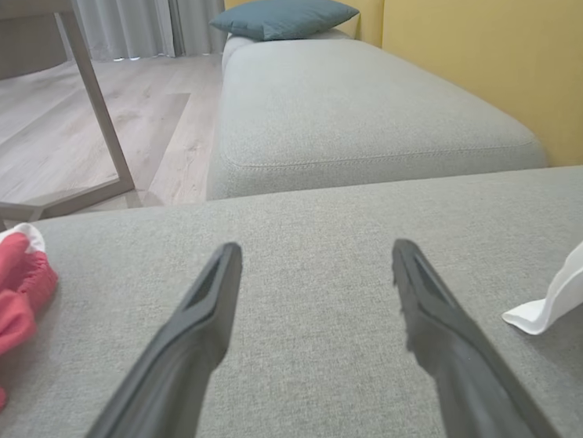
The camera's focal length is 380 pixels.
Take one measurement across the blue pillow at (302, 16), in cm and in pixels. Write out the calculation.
Real size ≈ 66.6 cm
Edge pixels: (210, 21), (358, 13)
Size in pixels = √((358 − 210)² + (21 − 13)²) = 148 px
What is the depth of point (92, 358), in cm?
22.5
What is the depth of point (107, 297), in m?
0.270
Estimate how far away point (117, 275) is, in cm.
29.3
